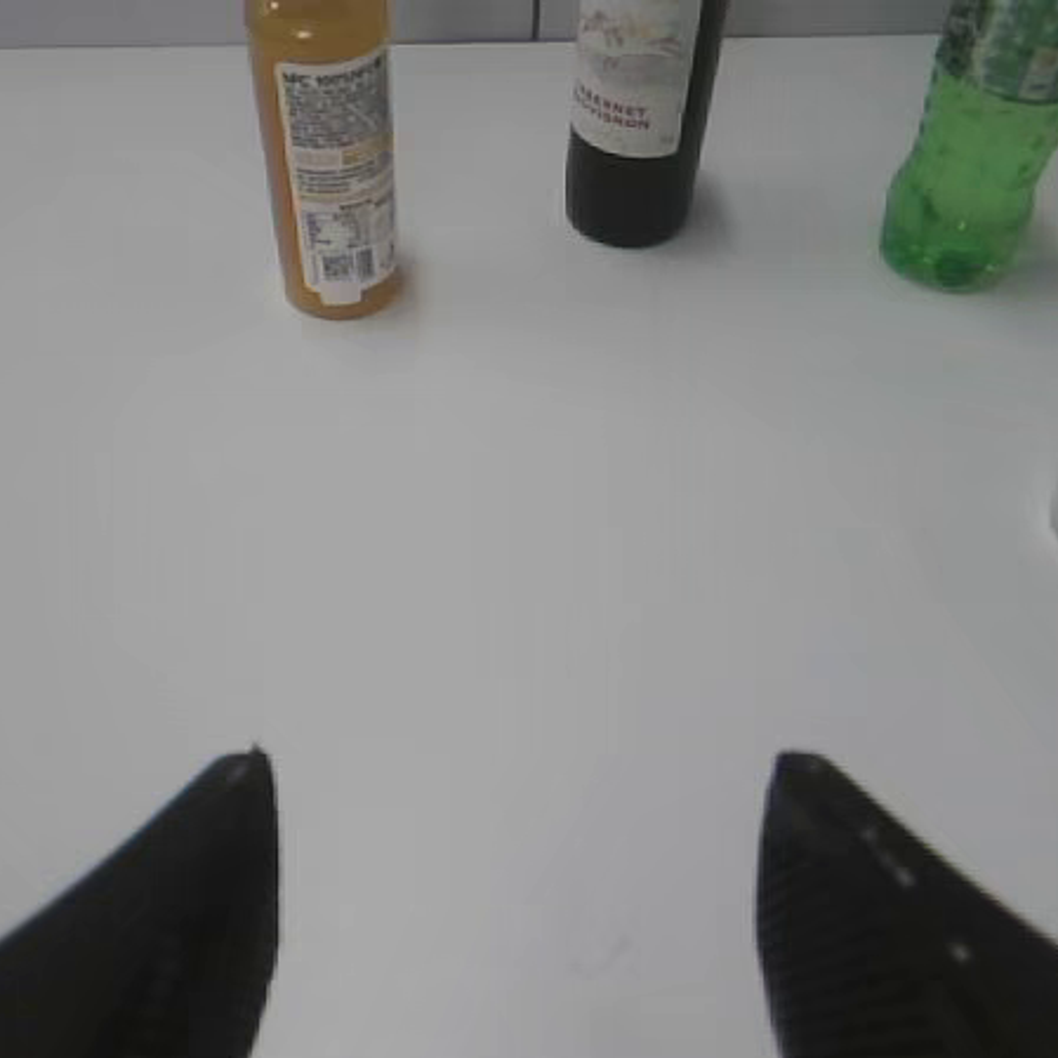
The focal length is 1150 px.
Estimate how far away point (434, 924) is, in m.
0.340
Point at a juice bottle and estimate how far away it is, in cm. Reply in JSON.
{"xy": [328, 159], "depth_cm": 44.3}
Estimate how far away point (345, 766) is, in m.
0.371
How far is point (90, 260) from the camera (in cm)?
52.8
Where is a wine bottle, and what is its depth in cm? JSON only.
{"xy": [637, 123], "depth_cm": 48.9}
